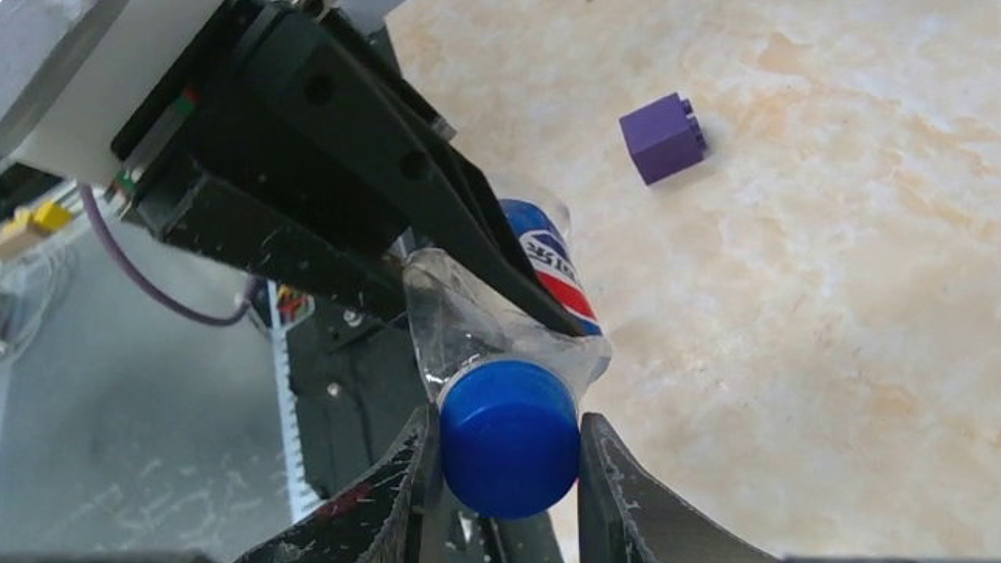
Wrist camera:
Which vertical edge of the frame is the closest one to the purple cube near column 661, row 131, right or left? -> right
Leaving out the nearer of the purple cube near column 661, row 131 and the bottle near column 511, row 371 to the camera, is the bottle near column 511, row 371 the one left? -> no
